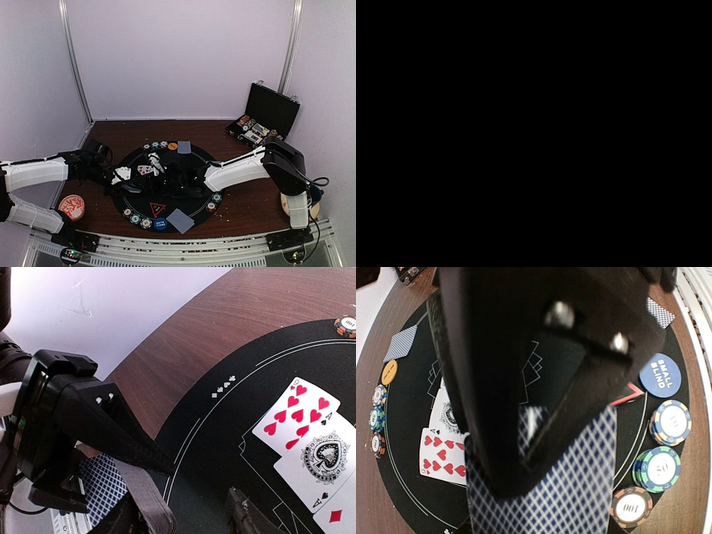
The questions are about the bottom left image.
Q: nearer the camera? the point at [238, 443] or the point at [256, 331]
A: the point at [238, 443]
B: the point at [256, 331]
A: A
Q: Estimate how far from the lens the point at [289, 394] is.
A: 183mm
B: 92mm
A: A
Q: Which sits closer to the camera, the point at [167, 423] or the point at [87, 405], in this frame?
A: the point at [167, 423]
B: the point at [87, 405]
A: B
